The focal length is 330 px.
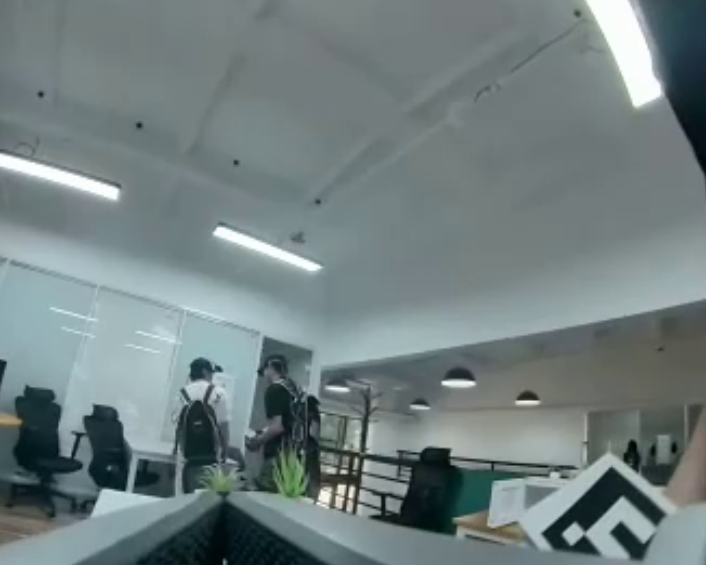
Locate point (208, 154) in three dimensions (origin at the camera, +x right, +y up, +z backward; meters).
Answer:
(-1.569, 1.558, -3.505)

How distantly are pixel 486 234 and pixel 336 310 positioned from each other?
2.617 m

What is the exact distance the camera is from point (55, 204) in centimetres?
309.5

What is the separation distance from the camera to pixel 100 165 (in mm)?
3177

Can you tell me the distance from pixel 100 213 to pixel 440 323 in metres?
4.807

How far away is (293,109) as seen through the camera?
313.2 centimetres

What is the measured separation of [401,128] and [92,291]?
158.63 inches

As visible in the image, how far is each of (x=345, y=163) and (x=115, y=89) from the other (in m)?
2.563

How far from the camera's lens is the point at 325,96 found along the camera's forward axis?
3036mm

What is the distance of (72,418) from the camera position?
250.1 cm

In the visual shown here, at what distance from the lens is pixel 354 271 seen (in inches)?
223.73

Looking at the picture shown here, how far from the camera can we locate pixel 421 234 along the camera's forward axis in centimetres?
479.8

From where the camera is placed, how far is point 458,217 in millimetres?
4433

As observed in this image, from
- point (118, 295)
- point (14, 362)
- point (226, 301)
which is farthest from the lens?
point (226, 301)

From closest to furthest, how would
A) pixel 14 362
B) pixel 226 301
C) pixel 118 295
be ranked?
pixel 14 362
pixel 118 295
pixel 226 301

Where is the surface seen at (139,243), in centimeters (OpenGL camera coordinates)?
(-286.7, 64.9, -387.3)

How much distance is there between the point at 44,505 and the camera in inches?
65.72

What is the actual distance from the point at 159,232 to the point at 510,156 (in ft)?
14.564

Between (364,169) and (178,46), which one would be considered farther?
(364,169)

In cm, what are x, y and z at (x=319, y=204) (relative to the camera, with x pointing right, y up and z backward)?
(-40.8, 102.4, -434.3)

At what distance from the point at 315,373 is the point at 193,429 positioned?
3319mm

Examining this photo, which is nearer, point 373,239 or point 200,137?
point 200,137
